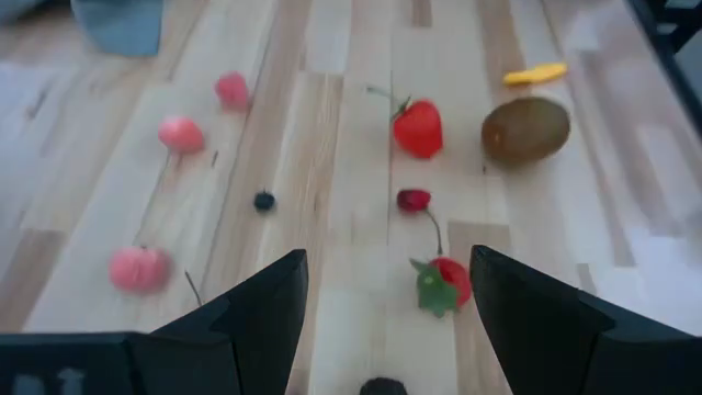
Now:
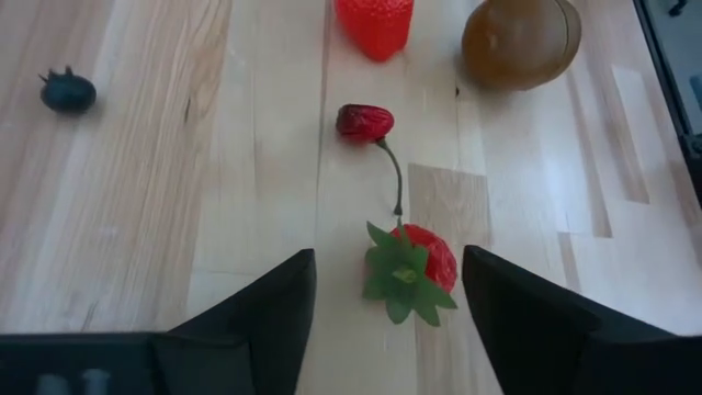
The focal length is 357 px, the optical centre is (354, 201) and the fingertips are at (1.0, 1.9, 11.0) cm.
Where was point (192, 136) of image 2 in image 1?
[318, 217]
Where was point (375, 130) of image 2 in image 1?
[418, 203]
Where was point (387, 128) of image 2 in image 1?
[427, 201]
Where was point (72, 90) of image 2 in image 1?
[266, 200]
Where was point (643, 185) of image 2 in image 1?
[674, 223]
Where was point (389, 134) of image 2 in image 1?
[431, 204]
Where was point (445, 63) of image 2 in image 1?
[474, 153]
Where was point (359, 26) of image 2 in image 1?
[408, 141]
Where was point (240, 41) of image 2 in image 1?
[341, 159]
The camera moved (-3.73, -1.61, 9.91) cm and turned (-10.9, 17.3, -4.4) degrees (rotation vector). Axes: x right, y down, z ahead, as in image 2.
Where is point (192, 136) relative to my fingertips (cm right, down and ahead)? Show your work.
Same point in image 1: (318, 217)
Lens distortion: small, but the point shifts too little to triangulate reliably
Depth by eye ≈ 13.9 cm
Right of the camera = (x - centre x) × depth / focal length = (192 - 354) × 13.9 / 357 = -6.3 cm
Down from the camera = (y - centre y) × depth / focal length = (136 - 201) × 13.9 / 357 = -2.5 cm
Offset = (right, down, depth) - fingertips = (-6.3, -2.5, 13.9) - (1.0, 1.9, 11.0) = (-7.3, -4.4, 2.9) cm
Between the fingers? no
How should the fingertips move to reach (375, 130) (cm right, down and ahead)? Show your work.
Same point in image 1: (418, 203)
Lens distortion: small
With the camera's turn undone = (418, 203) rotated by (10.9, -17.3, 4.4) degrees = (312, 135)
Parallax in x = 312 - 375 = -63 px
Pixels from centre = 312 - 354 = -42 px
Depth = (focal length × move right - pixels from centre × move ahead) / parallax = (357 × (-3.73) - (-42) × 9.91) / (-63) = (-1331.61 - (-416.22)) / (-63) = -915.39 / (-63) = 14.5 cm
Right of the camera = (x - centre x) × depth / focal length = (375 - 354) × 14.5 / 357 = 0.9 cm
Down from the camera = (y - centre y) × depth / focal length = (130 - 201) × 14.5 / 357 = -2.9 cm
Offset = (right, down, depth) - fingertips = (0.9, -2.9, 14.5) - (1.0, 1.9, 11.0) = (-0.1, -4.8, 3.5) cm
Between the fingers? no
